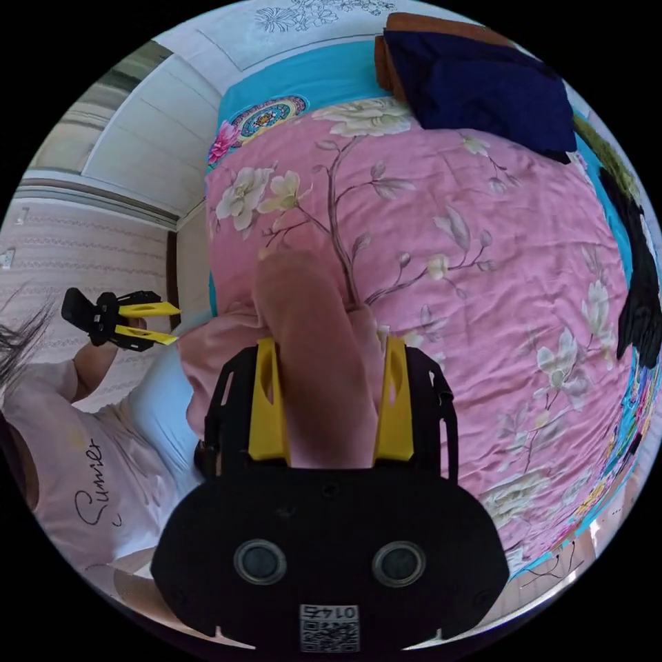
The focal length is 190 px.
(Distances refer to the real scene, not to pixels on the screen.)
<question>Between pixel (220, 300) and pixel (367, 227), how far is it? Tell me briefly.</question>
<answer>Roughly 0.23 m.</answer>
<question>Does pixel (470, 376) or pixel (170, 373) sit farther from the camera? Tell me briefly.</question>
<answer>Pixel (170, 373) is more distant.</answer>
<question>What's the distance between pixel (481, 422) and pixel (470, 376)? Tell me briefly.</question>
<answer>Somewhere around 0.07 m.</answer>
